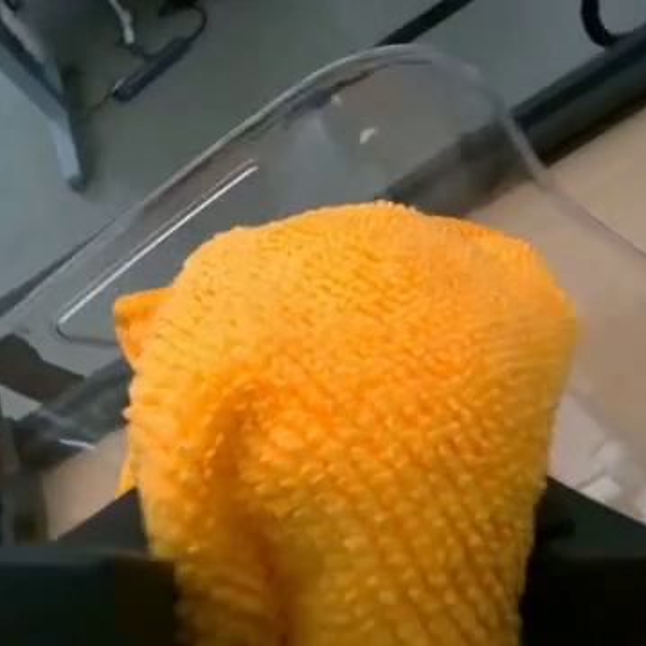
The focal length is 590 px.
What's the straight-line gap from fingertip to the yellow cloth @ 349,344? The separation between the fingertips and the yellow cloth @ 349,344 measures 0.048m.
